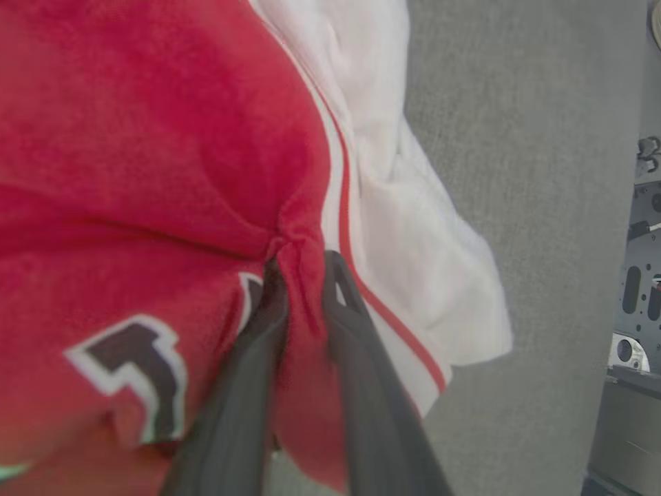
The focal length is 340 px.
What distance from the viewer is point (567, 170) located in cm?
14.9

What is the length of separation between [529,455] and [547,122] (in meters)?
0.141

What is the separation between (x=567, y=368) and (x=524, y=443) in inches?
1.49

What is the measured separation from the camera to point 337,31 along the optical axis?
10.8cm

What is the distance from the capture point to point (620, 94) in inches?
6.46

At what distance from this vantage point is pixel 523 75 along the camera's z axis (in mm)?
139

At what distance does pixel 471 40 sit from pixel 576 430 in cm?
17.3

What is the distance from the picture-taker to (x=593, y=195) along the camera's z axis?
15.5 cm

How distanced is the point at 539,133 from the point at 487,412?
0.117m

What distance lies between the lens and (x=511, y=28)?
13.6 cm

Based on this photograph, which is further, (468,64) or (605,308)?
(605,308)

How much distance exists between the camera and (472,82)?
0.129 meters

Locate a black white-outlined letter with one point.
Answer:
[127,359]

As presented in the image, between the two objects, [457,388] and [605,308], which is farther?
[605,308]

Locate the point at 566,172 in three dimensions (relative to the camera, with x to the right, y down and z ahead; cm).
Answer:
(10.4, -3.3, 14.8)

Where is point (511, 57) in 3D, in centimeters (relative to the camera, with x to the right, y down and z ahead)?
(7.5, -7.9, 13.6)

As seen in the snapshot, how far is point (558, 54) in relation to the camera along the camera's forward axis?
146 mm
